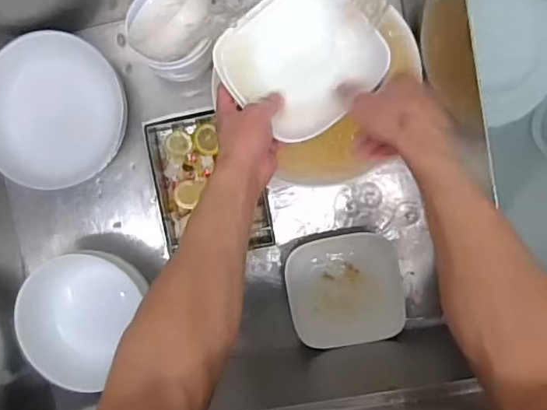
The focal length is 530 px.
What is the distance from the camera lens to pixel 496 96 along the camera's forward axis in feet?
2.574

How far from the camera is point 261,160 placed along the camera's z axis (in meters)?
0.561

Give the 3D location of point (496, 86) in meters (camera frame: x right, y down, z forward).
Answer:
(0.303, -0.161, 0.778)

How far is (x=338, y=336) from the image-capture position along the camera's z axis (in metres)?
0.738

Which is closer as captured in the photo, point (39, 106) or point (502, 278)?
point (502, 278)

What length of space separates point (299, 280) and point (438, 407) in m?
0.236

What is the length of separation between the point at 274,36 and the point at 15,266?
19.11 inches

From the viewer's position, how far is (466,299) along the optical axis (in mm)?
419

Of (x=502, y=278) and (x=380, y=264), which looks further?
(x=380, y=264)

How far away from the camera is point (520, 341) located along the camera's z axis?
0.388m

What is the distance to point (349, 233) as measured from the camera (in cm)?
76.0

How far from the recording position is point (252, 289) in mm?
801

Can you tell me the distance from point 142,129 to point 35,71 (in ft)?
0.528

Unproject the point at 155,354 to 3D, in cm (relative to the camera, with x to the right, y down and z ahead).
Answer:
(-8.8, 11.2, 38.3)

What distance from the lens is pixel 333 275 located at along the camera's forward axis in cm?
75.4

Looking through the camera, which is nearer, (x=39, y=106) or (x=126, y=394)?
(x=126, y=394)

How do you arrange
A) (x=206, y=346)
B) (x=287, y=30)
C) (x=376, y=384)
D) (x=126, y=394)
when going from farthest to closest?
(x=376, y=384)
(x=287, y=30)
(x=206, y=346)
(x=126, y=394)

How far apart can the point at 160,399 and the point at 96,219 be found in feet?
1.471

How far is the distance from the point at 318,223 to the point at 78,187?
1.140 feet

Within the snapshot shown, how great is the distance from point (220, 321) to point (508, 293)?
0.219 metres

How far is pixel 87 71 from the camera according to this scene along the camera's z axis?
0.709 metres

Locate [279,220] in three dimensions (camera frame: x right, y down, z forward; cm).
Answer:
(0.8, 2.3, 76.1)

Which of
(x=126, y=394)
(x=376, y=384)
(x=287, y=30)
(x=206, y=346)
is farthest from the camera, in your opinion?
(x=376, y=384)
